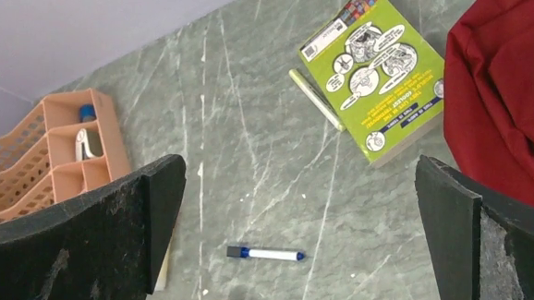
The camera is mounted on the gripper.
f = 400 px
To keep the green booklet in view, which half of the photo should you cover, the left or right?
left
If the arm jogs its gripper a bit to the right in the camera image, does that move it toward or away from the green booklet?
toward
